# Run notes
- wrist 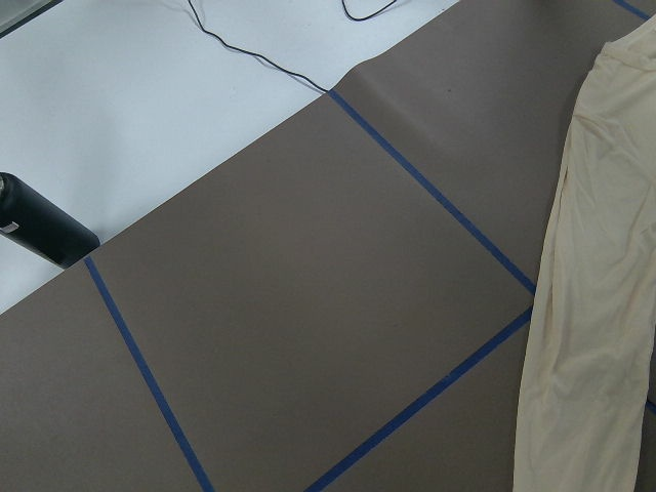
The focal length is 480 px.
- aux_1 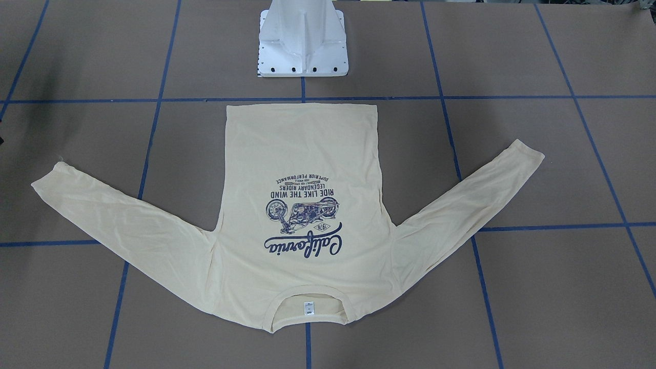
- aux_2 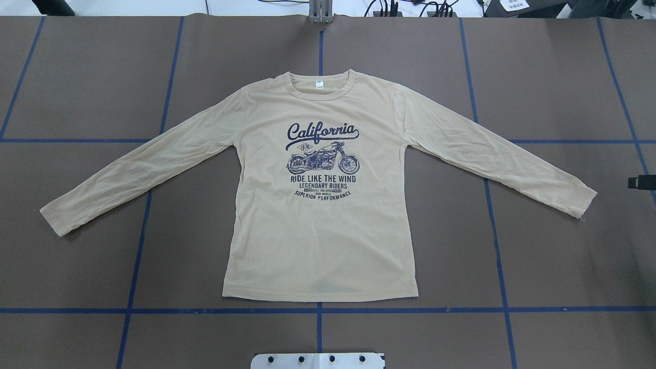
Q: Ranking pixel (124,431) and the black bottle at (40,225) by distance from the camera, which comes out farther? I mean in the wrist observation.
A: the black bottle at (40,225)
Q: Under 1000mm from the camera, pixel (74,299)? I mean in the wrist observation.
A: yes
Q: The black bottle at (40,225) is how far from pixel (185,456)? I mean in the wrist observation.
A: 366mm
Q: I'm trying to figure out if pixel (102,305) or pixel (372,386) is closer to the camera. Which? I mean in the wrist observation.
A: pixel (372,386)
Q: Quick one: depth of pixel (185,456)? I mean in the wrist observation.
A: 506mm
